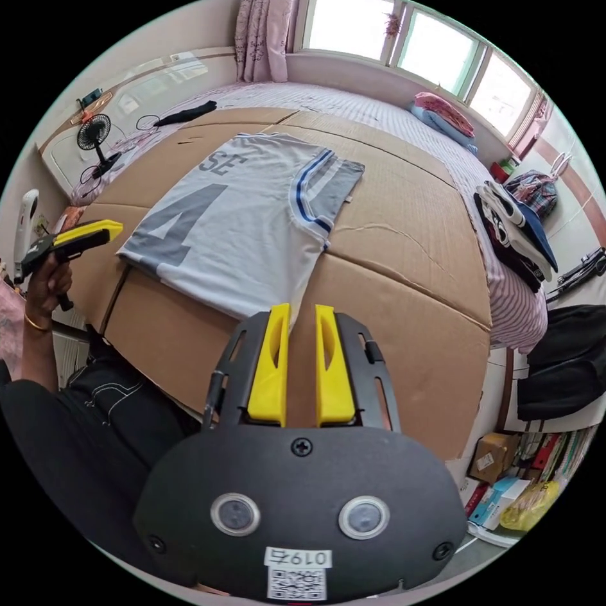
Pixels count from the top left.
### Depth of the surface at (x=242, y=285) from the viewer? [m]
0.345m

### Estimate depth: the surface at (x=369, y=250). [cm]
40.9cm

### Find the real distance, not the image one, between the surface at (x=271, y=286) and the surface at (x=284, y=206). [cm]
20.8cm

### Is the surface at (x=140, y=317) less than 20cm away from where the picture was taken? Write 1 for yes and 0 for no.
0

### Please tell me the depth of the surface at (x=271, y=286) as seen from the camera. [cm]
34.5cm

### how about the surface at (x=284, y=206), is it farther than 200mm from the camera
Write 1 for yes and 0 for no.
1

